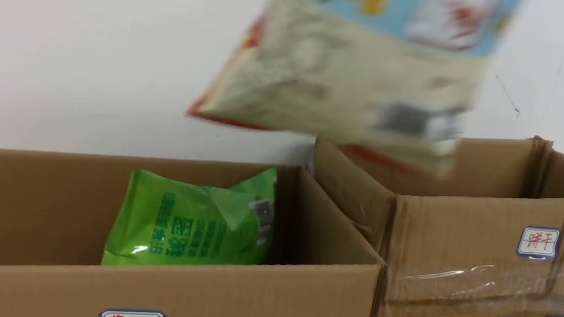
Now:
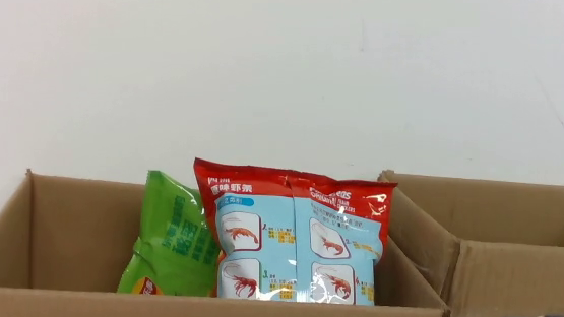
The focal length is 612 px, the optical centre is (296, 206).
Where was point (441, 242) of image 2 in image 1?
[378, 198]
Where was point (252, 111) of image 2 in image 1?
[183, 72]
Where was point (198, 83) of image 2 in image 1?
[123, 44]
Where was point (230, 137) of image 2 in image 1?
[161, 101]
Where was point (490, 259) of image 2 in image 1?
[426, 213]
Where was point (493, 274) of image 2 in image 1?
[429, 228]
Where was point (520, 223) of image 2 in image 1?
[459, 177]
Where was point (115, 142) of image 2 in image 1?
[37, 110]
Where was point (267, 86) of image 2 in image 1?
[197, 46]
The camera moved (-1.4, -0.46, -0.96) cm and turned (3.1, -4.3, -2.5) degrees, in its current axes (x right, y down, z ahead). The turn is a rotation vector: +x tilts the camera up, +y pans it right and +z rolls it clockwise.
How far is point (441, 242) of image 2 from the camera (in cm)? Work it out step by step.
Same point in image 1: (378, 198)
Lens distortion: small
Without the rotation = (378, 198) rotated by (-3.1, 4.3, 2.5) degrees = (425, 236)
Parallax in x = 425 - 441 = -16 px
Pixels from centre = 425 - 296 = 129 px
Depth = (focal length * move right - pixels from centre * move ahead) / parallax = (612 * (-1.4) - 129 * (-0.96)) / (-16) = (-856.8 - (-123.84)) / (-16) = -732.96 / (-16) = 45.8 cm
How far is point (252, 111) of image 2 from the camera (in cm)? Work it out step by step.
Same point in image 1: (183, 72)
Lens distortion: small
Without the rotation = (183, 72) rotated by (-3.1, 4.3, 2.5) degrees = (236, 104)
Parallax in x = 236 - 252 = -16 px
Pixels from centre = 236 - 296 = -60 px
Depth = (focal length * move right - pixels from centre * move ahead) / parallax = (612 * (-1.4) - (-60) * (-0.96)) / (-16) = (-856.8 - 57.6) / (-16) = -914.4 / (-16) = 57.1 cm
